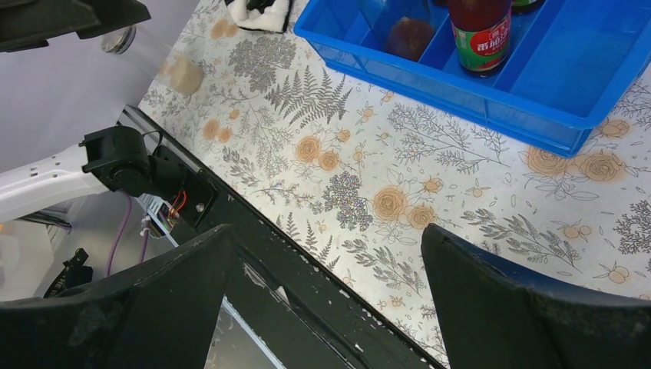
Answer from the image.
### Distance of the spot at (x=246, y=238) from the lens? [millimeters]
481

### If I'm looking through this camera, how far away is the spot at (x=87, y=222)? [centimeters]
69.5

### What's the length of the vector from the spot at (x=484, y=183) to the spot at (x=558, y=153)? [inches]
2.8

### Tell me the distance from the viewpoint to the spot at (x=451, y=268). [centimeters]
11.2

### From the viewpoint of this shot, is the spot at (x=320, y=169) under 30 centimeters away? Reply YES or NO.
NO

